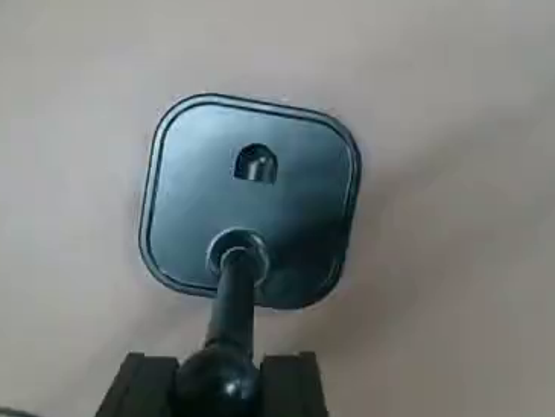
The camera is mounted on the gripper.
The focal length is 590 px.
**Please report the distance between the lens and the surface at 405,291. In inches, please. Write numbers in words.**
Fifteen inches.

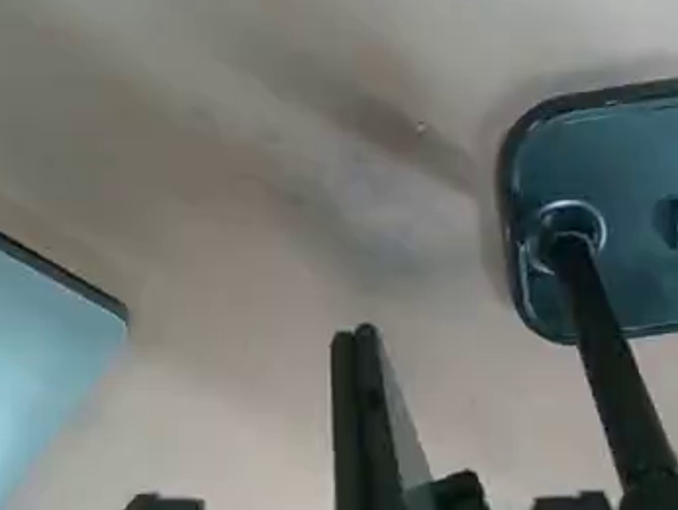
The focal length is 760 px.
**Please report the distance between the lens and the surface at 628,442. In inches, please. Write numbers in words.**
Nine inches.

